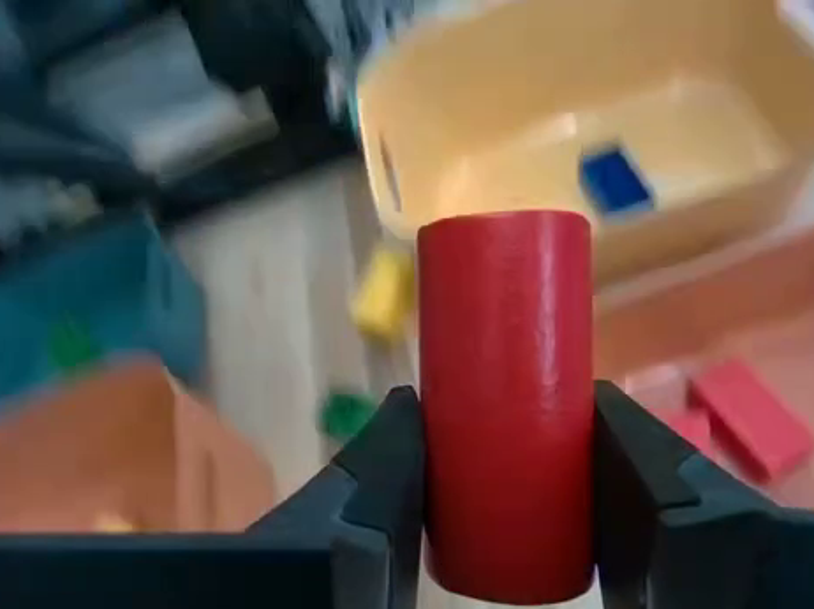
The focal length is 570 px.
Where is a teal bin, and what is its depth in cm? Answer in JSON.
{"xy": [99, 300], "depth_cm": 53.4}
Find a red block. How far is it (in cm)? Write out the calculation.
Pixel: (772, 442)
Edges: (726, 441), (774, 395)
Size in the image = √((774 - 726)² + (441 - 395)²) = 66 px
True size ≈ 3.4 cm
Distance from the camera = focal length · true size / size in the image = 570 · 3.4 / 66 = 29.4 cm
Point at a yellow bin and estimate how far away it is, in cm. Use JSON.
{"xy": [529, 85], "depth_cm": 43.4}
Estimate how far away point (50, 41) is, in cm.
73.3
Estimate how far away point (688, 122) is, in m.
0.423
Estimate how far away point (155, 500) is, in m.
0.420
